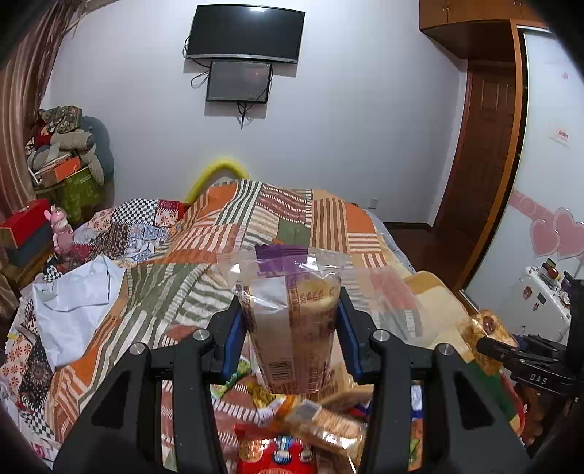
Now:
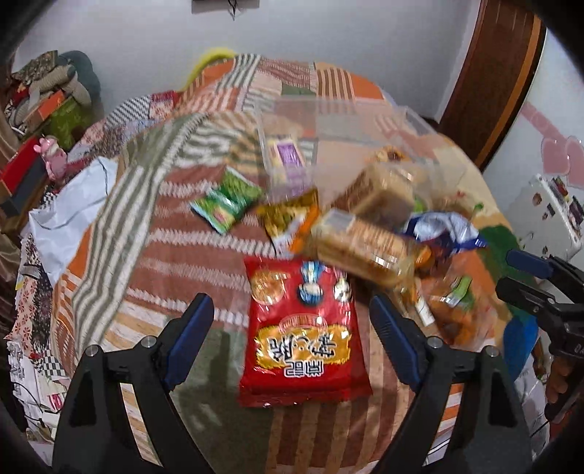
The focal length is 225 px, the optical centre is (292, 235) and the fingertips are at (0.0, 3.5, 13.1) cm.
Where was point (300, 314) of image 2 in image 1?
[274, 468]
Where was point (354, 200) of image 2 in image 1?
[322, 393]
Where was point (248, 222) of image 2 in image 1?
[238, 389]
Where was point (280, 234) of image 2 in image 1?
[264, 407]
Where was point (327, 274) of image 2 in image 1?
[296, 444]
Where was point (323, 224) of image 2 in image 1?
[295, 414]
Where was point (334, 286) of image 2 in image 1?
[300, 452]
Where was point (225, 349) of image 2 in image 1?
out of view
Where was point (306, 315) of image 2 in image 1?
[278, 469]
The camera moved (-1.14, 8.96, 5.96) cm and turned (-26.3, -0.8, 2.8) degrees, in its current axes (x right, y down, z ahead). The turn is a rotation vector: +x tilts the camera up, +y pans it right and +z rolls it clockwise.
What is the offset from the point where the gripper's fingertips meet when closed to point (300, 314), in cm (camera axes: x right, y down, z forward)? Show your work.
Match in image 1: (274, 468)
Lens distortion: too large to triangulate
Depth by eye ≈ 14.6 cm
Right of the camera ≈ 0.5 cm
Down from the camera ≈ 5.3 cm
From the fingertips = (right, down, depth) − fingertips = (0.5, 5.3, 14.6) − (0.0, 3.5, 13.1) = (0.5, 1.8, 1.5) cm
Between the fingers? no
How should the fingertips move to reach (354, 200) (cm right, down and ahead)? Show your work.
Match in image 1: (322, 393)
Lens distortion: too large to triangulate
Depth by eye ≈ 18.1 cm
Right of the camera = (x − centre x) × depth ÷ focal length = (354 − 292) × 18.1 ÷ 225 = 5.0 cm
Down from the camera = (y − centre y) × depth ÷ focal length = (200 − 235) × 18.1 ÷ 225 = -2.8 cm
From the fingertips = (right, down, depth) − fingertips = (5.0, -2.8, 18.1) − (0.0, 3.5, 13.1) = (5.0, -6.3, 5.0) cm
Between the fingers? no
